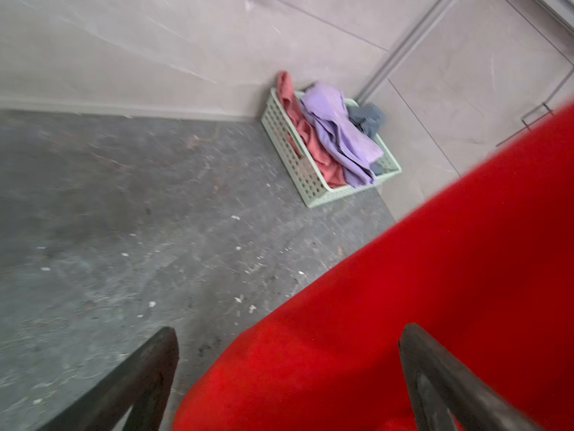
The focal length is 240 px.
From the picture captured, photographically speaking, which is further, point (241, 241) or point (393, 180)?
point (393, 180)

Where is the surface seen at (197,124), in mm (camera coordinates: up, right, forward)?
(169, -175, 473)

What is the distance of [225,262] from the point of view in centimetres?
37.7

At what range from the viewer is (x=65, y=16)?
0.291 meters

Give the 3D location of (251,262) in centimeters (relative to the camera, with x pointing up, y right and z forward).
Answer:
(-7.0, -5.7, 40.0)

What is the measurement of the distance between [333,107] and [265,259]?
0.423m

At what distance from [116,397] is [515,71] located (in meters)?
0.753

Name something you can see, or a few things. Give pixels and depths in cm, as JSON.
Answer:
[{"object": "pale green basket", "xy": [304, 179], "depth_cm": 50.3}, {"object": "lavender t-shirt", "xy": [337, 126], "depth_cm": 46.1}, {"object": "dusty pink t-shirt", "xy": [304, 130], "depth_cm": 50.0}, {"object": "dark grey t-shirt", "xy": [368, 116], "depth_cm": 63.8}]

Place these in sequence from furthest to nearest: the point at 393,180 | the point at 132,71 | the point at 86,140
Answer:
the point at 393,180
the point at 132,71
the point at 86,140

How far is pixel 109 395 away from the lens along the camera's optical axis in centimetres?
6.4

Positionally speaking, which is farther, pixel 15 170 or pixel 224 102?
pixel 224 102

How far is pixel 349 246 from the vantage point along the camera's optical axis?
537 millimetres

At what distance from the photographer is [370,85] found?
699mm

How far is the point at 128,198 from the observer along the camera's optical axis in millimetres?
348

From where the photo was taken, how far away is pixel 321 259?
47.9 centimetres

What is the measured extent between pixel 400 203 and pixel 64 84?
0.787 meters

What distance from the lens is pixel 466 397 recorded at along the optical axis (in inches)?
2.43

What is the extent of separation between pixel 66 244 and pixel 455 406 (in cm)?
37.8
